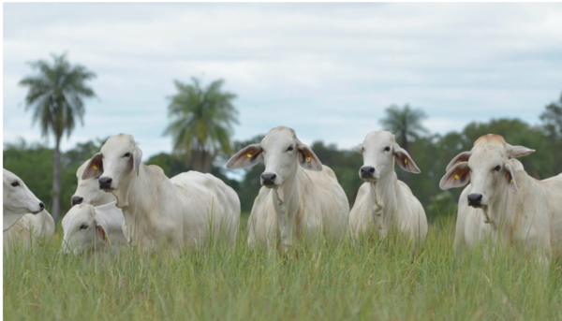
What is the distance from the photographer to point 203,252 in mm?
16937

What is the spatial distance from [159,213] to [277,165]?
5.83 feet

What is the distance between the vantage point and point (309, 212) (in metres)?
16.9

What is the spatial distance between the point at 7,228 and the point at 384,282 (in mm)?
6477

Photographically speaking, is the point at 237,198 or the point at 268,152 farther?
the point at 237,198

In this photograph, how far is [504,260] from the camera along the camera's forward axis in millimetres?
14641

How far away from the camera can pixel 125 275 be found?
46.1ft

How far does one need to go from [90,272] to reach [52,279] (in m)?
0.47

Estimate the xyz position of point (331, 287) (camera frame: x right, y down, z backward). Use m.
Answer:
(0.41, 1.05, -12.64)

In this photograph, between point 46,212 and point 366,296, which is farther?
point 46,212

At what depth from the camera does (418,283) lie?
46.2ft

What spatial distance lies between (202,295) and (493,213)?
4.35 meters

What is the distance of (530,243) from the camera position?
1595 centimetres

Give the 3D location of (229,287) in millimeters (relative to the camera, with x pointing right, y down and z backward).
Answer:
(-427, 1046, -12648)

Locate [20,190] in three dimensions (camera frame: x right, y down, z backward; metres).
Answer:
(-3.01, 0.35, -17.80)

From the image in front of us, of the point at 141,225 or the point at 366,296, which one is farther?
the point at 141,225

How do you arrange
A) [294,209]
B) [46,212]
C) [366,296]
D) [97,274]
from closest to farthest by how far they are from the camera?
[366,296]
[97,274]
[294,209]
[46,212]

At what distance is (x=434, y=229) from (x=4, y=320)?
19.3 feet

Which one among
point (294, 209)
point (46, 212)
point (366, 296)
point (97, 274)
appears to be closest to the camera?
point (366, 296)

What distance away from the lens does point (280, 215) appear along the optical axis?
16.6 metres

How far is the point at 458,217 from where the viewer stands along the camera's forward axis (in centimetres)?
1847

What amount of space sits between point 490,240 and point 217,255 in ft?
8.90

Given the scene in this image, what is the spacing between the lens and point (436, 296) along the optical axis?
13.2 metres
